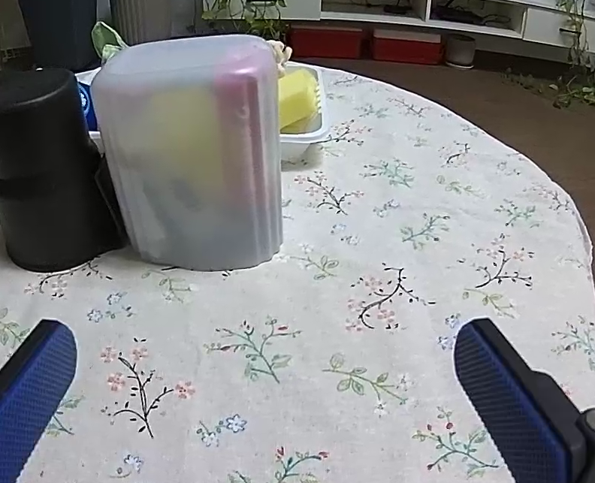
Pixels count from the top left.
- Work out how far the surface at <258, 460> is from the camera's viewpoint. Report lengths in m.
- That's 0.188 m.
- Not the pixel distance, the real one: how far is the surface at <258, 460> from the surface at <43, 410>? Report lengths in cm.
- 12.3 cm or so.
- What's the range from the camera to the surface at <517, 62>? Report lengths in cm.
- Its depth is about 208.8 cm.
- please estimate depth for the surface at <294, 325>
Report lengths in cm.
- Looks like 25.3 cm.
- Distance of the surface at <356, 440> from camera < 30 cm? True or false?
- True.
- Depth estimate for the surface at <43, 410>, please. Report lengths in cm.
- Depth: 8.8 cm.
